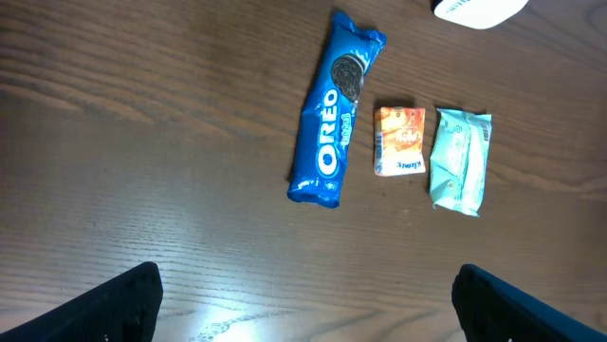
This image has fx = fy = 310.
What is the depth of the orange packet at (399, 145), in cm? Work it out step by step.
Real span ≈ 7.2 cm
Endpoints: (399, 107), (399, 174)
Span in pixels = 174 − 107 = 67 px
Distance from the camera = focal length × real span / span in pixels = 310 × 7.2 / 67 = 33.3 cm
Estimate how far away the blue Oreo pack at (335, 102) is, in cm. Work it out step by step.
Real span ≈ 18.5 cm
Endpoints: (307, 201), (357, 29)
Span in pixels = √((357 − 307)² + (201 − 29)²) = 179 px
Distance from the camera = focal length × real span / span in pixels = 310 × 18.5 / 179 = 32.0 cm
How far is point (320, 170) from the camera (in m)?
0.310
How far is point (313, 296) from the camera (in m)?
0.352
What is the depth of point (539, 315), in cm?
6.3
